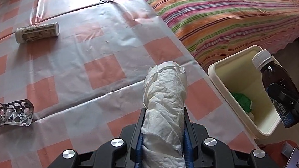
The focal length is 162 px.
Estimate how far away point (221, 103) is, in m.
0.246
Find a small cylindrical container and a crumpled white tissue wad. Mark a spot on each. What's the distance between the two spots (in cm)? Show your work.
Small cylindrical container: at (37, 32), depth ≈ 23.8 cm
Crumpled white tissue wad: at (163, 126), depth ≈ 8.5 cm
Gap in the image plane ≈ 26.9 cm
Depth gap = 23.8 − 8.5 = 15.3 cm
Straight-line distance = √(gap in the image plane² + depth gap²) = √(26.9² + 15.3²) = 30.9 cm
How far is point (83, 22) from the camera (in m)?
0.309
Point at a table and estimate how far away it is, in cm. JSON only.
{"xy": [100, 39], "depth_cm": 28.5}
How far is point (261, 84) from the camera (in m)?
0.389
